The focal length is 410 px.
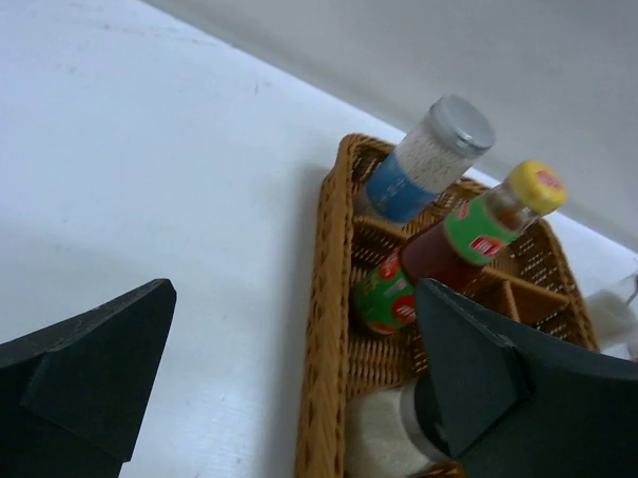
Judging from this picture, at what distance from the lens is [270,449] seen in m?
0.278

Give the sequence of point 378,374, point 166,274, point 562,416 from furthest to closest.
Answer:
point 378,374
point 166,274
point 562,416

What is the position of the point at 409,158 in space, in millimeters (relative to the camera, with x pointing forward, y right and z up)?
(354, 77, 69)

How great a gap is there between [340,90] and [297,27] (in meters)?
0.100

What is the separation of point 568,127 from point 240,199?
49.8 centimetres

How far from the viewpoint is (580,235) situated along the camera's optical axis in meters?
0.676

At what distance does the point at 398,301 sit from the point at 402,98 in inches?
15.31

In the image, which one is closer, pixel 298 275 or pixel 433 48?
pixel 298 275

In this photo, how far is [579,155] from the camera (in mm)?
634

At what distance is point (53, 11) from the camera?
0.423 m

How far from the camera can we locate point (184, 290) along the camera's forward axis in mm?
315

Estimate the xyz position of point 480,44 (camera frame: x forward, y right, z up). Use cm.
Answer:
(52.7, 20.5, 24.7)

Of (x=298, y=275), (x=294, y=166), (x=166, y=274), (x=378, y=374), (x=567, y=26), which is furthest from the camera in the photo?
(x=567, y=26)

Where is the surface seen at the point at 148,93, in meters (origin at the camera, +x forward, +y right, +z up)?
(0.417, -0.176, 0.150)

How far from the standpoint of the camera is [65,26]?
417 millimetres

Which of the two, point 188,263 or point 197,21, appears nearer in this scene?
point 188,263

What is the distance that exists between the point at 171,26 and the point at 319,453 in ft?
1.642

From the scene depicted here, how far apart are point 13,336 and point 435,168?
0.325 meters

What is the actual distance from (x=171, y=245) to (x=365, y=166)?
225mm

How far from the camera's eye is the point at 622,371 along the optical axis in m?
0.065

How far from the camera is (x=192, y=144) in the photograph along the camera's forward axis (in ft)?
1.327

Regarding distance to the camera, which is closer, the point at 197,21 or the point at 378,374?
the point at 378,374

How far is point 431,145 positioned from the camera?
335 mm
